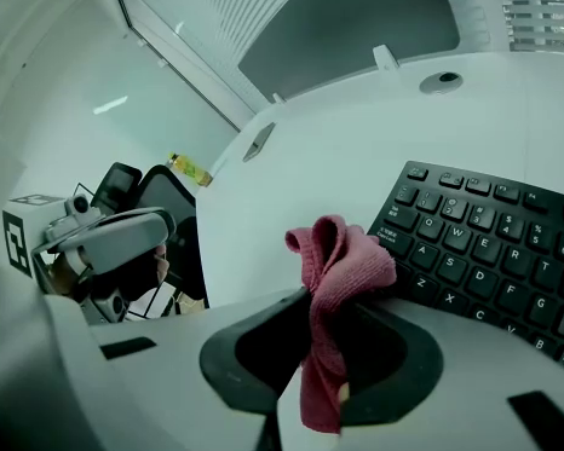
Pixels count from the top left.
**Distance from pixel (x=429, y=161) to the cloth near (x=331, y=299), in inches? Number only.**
6.3

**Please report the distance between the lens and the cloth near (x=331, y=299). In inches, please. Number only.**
3.4

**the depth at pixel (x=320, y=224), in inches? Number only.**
4.1

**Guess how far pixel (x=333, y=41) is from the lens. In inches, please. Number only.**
11.1

